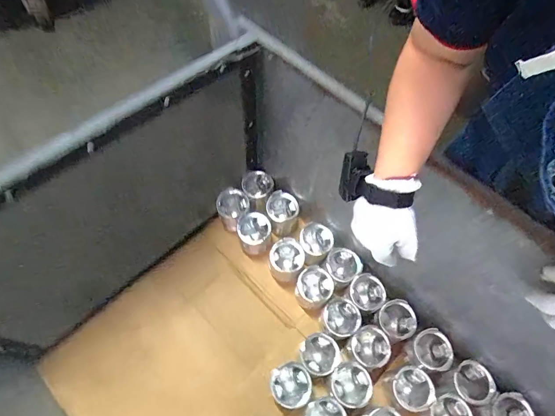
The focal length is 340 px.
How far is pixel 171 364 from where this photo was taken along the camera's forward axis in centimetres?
78.4

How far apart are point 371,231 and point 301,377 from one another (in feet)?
1.36

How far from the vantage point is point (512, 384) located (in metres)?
0.71

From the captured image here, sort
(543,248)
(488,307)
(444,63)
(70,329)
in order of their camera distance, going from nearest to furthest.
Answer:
(444,63) < (543,248) < (488,307) < (70,329)

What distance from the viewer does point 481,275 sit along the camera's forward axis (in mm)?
575

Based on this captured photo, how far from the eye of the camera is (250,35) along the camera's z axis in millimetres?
631

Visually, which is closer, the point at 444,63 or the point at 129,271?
the point at 444,63

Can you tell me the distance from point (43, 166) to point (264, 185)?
0.55m

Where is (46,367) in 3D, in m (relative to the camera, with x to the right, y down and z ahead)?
(-0.486, 0.337, 0.727)

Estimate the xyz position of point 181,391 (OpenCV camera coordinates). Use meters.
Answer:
(-0.212, 0.406, 0.757)

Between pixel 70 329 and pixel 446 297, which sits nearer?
pixel 446 297

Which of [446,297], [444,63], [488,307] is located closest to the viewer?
[444,63]

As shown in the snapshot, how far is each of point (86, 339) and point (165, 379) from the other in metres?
0.20

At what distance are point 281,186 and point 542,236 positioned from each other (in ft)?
1.91

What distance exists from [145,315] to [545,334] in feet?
2.60

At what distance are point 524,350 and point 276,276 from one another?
1.738 ft

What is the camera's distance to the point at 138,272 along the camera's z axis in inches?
33.02

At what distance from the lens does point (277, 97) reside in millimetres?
697

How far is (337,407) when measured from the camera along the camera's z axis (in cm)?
68.6

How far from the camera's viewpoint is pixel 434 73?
0.40m

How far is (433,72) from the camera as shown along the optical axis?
1.305 feet

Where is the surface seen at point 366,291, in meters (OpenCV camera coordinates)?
(0.223, 0.209, 0.852)

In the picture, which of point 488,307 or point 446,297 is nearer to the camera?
point 488,307
